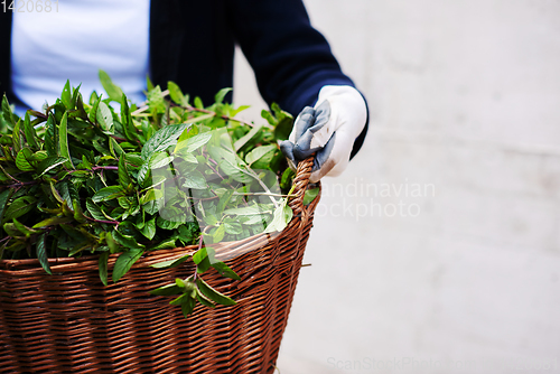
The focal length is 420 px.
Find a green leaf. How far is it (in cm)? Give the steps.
Position in the image: (65, 141)
Endpoints: (64, 112), (68, 168)
Apparent span = sqrt((68 - 64)^2 + (168 - 112)^2) = 56 px
Physical span ≈ 5.2 cm
Distance = focal length * physical span / apparent span = 420 * 5.2 / 56 = 39.0 cm
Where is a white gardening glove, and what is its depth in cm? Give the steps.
Position in the image: (327, 131)
Endpoints: (292, 167), (355, 89)
Apparent span = sqrt((355 - 292)^2 + (167 - 89)^2) = 100 px
Physical span ≈ 11.8 cm
Distance = focal length * physical span / apparent span = 420 * 11.8 / 100 = 49.6 cm
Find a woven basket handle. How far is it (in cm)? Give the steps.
Position in the image: (301, 185)
Endpoints: (295, 215), (311, 155)
Apparent span = sqrt((311 - 295)^2 + (215 - 155)^2) = 62 px
Physical span ≈ 6.2 cm
Distance = focal length * physical span / apparent span = 420 * 6.2 / 62 = 42.0 cm
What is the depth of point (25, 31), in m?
0.695
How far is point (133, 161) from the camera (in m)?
0.409
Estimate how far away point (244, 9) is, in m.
0.735
